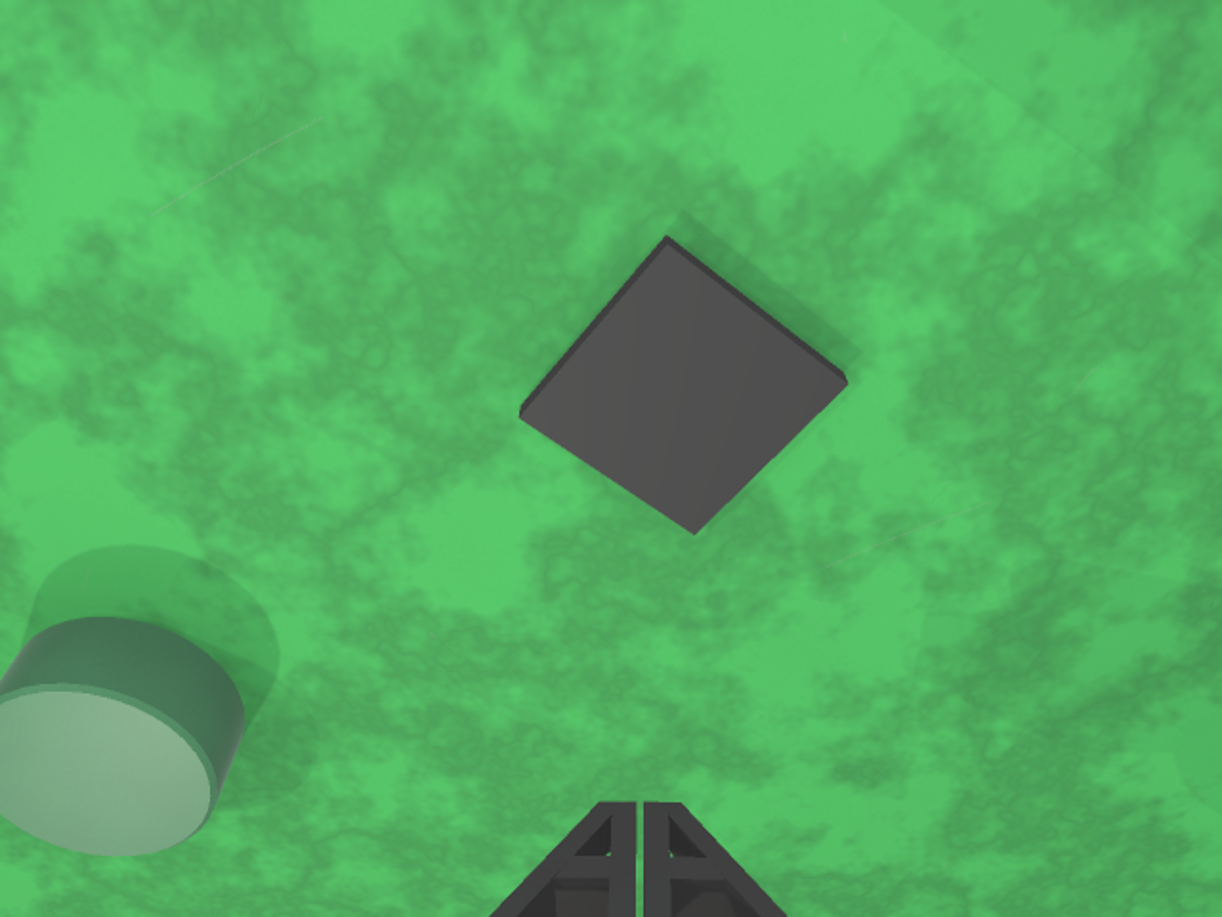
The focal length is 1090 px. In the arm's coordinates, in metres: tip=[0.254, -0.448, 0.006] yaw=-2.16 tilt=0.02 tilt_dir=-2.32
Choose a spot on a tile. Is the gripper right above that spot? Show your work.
Tile: at (682, 388)
Spot straight below the gripper: (629, 408)
Error right in the picture ≈ 0.011 m
Error up in the picture ≈ 0.004 m
Picture right, in the arm's axes = (cos(yaw), sin(yaw)) = (cos(-2.16), sin(-2.16)) = (-0.556, -0.831)
Picture up, in the arm's axes = (-sin(yaw), cos(yaw)) = (0.831, -0.556)
Move = error right · picture right + error up · picture up = 0.011 · (-0.556, -0.831) + 0.004 · (0.831, -0.556) = (-0.003, -0.011) m
Target = tip + move = (0.254, -0.448) + (-0.003, -0.011) = (0.251, -0.459) m
Length of the move = √((-0.003)² + (-0.011)²) = 0.011 m
Lined up (within 0.02 m)? 0.011 < 0.02, so yes
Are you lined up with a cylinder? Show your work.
Cylinder: at (115, 736)
Spot straight below the gripper: (629, 408)
Error right in the picture ≈ -0.112 m
Error up in the picture ≈ -0.069 m
Picture right, in the arm's axes = (cos(yaw), sin(yaw)) = (cos(-2.16), sin(-2.16)) = (-0.556, -0.831)
Picture up, in the arm's axes = (-sin(yaw), cos(yaw)) = (0.831, -0.556)
Move = error right · picture right + error up · picture up = -0.112 · (-0.556, -0.831) + (-0.069) · (0.831, -0.556) = (0.005, 0.131) m
Target = tip + move = (0.254, -0.448) + (0.005, 0.131) = (0.259, -0.317) m
Length of the move = √(0.005² + 0.131²) = 0.131 m
Lined up (within 0.02 m)? 0.131 ≥ 0.02, so no
